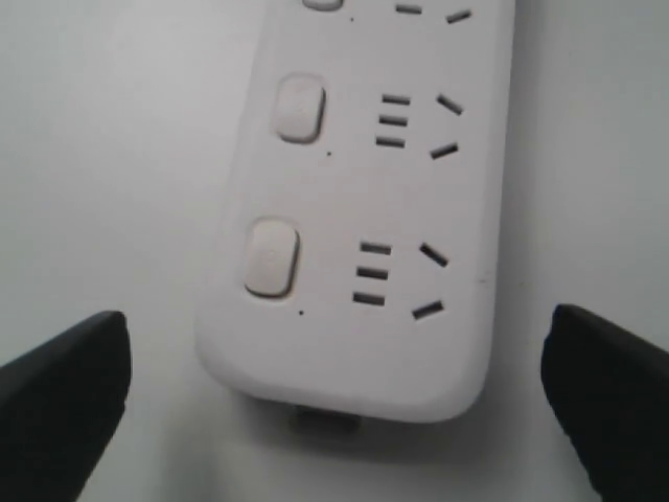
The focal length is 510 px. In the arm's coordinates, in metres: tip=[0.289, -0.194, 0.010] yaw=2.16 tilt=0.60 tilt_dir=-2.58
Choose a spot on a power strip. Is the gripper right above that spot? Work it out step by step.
Power strip: pixel (349, 298)
Going straight down, the gripper lands at: (339, 364)
Gap right in the picture ~ 0.002 m
Gap up in the picture ~ 0.016 m
Picture right, in the arm's axes = (cos(yaw), sin(yaw)) = (cos(2.16), sin(2.16)) = (-0.556, 0.831)
Picture up, in the arm's axes = (-sin(yaw), cos(yaw)) = (-0.831, -0.556)
Move = gap right * picture right + gap up * picture up = 0.002 * (-0.556, 0.831) + 0.016 * (-0.831, -0.556) = (-0.014, -0.007) m
New position = tip + move = (0.289, -0.194) + (-0.014, -0.007) = (0.275, -0.201) m
Length of the move = sqrt((-0.014)**2 + (-0.007)**2) = 0.016 m
Lined up (within 0.02 m)? 0.016 < 0.02, so yes
